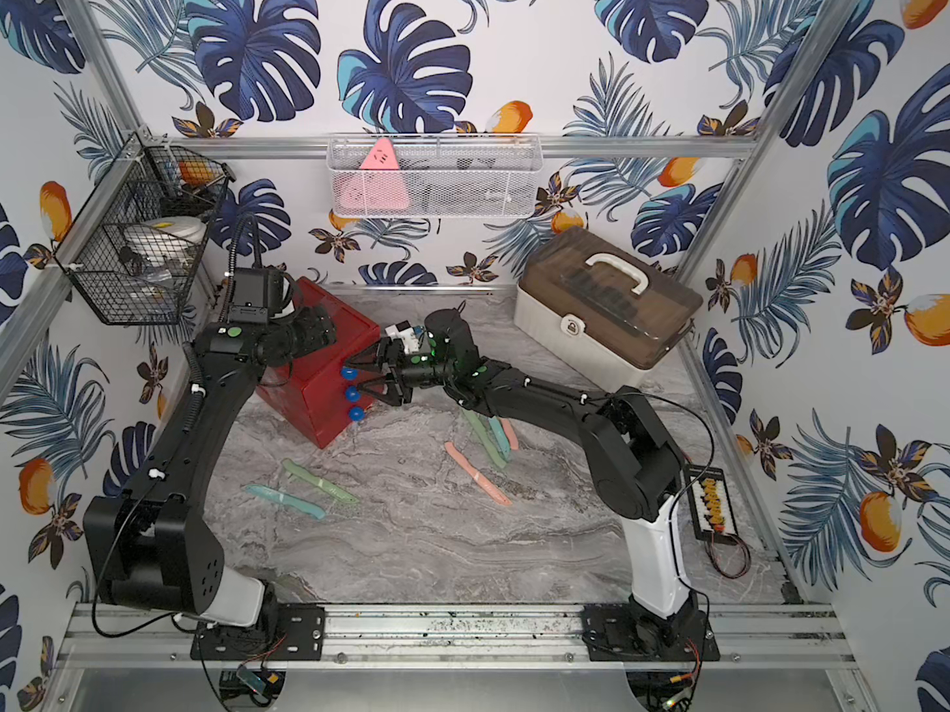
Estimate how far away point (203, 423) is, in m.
0.490
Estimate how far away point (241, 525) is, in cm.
87.2
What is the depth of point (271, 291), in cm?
64.2
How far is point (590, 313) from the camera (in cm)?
96.7
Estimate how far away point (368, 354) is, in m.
0.816
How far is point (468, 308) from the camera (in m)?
1.212
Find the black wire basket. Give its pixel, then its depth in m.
(134, 254), 0.842 m
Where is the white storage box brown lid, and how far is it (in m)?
(581, 288), 0.946 m
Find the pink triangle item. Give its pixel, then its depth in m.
(378, 190), 0.894 m
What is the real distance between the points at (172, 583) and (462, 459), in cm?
59.8
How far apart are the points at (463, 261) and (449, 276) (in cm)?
6.1
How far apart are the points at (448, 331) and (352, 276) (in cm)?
60.8
